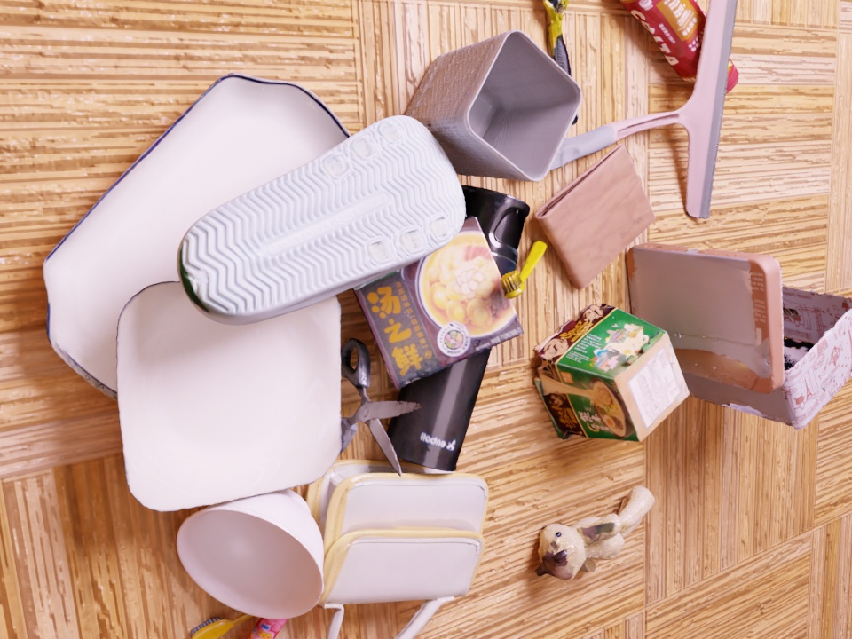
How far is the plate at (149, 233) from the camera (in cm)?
60.3
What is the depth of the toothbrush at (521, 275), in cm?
70.0
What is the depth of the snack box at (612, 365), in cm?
80.6
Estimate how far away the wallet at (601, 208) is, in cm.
79.9
